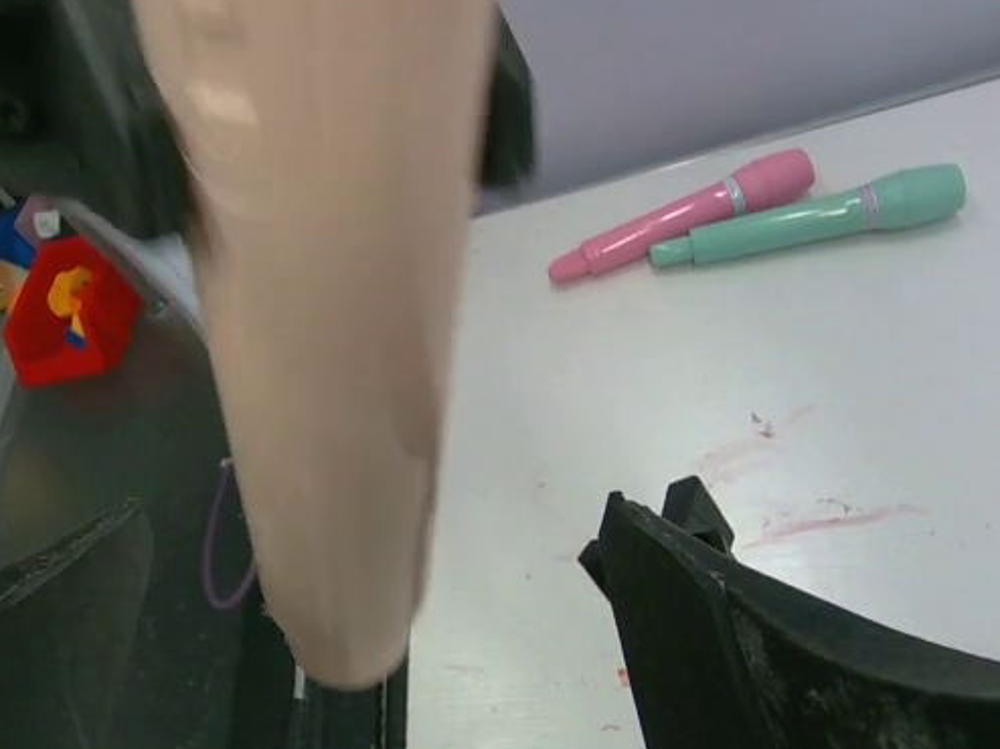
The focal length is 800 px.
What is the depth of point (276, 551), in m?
0.118
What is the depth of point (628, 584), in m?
0.131
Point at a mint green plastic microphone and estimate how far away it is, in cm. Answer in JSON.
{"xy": [922, 195], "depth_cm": 60.6}
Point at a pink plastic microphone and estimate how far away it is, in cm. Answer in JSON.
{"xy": [778, 179], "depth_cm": 66.6}
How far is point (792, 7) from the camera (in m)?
0.687
